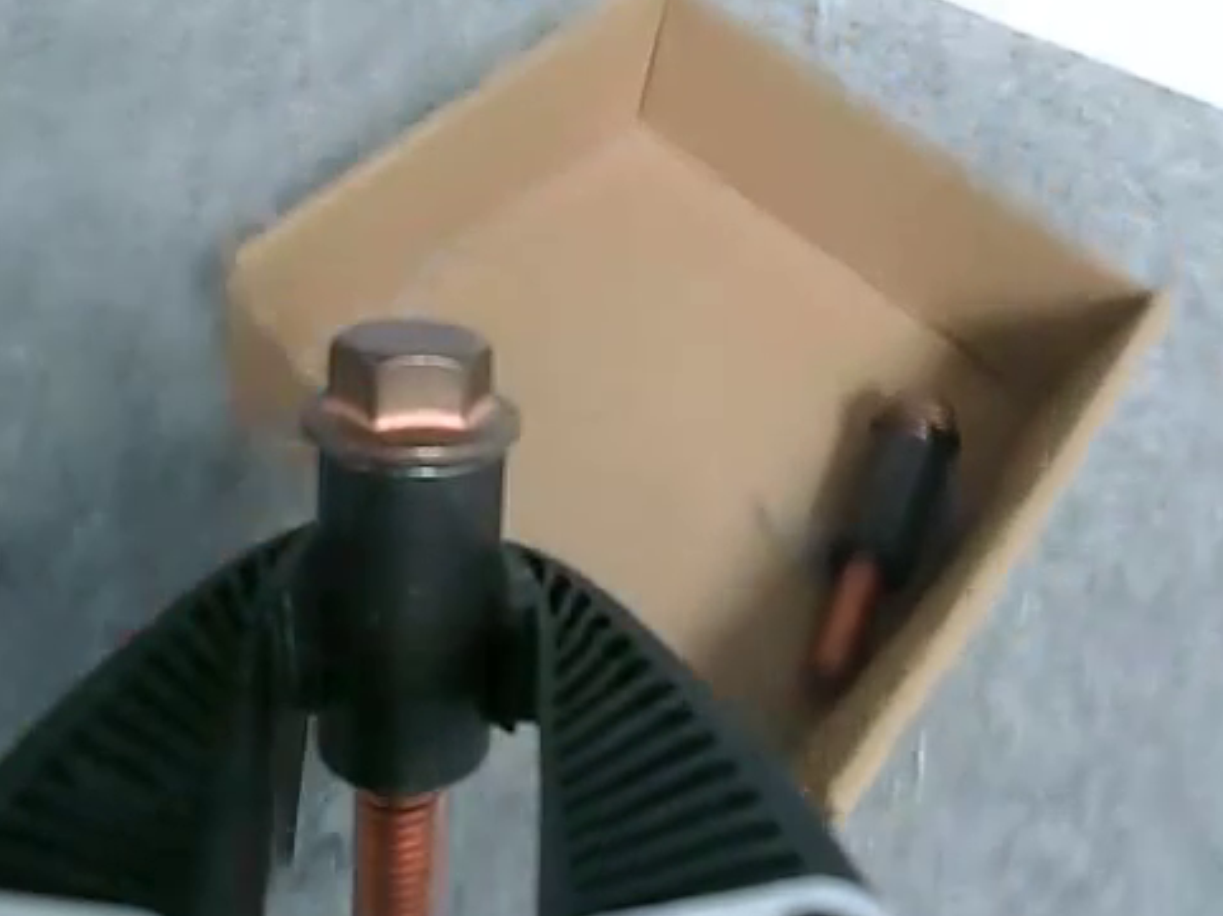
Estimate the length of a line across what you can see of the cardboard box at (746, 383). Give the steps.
True size ≈ 15.6 cm
Endpoints: (396, 145), (1009, 562)
Apparent size = √((1009 - 396)² + (562 - 145)²) = 741 px
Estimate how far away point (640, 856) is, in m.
0.084
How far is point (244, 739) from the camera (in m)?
0.096
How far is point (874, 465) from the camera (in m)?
0.279
